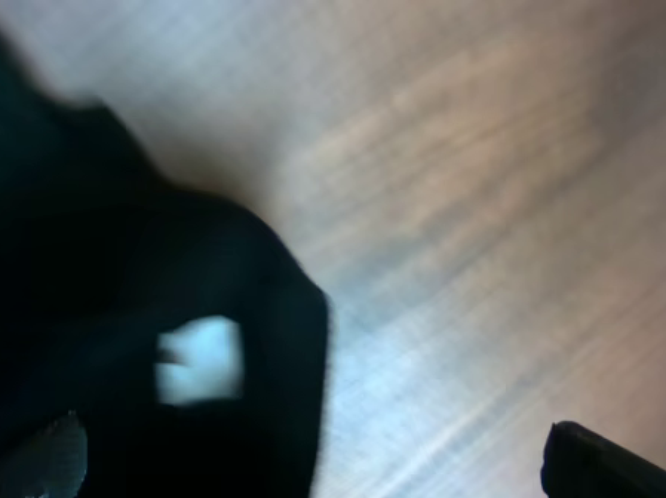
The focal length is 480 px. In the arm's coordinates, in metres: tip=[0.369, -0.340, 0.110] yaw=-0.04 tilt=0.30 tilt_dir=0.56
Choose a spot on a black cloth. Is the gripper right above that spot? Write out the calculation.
Black cloth: pixel (34, 254)
Where the gripper would land: (249, 276)
Offset right in the image ≈ -0.078 m
Offset up in the image ≈ 0.014 m
Image right, in the arm's axes = (cos(yaw), sin(yaw)) = (cos(-0.04), sin(-0.04)) = (0.999, -0.040)
Image up, in the arm's axes = (-sin(yaw), cos(yaw)) = (0.040, 0.999)
Move = offset right × image right + offset up × image up = -0.078 × (0.999, -0.040) + 0.014 × (0.040, 0.999) = (-0.077, 0.017) m
New position = tip + move = (0.369, -0.340) + (-0.077, 0.017) = (0.292, -0.323) m
Length of the move = √((-0.077)² + 0.017²) = 0.079 m
Lined up (within 0.02 m)? 0.079 ≥ 0.02, so no
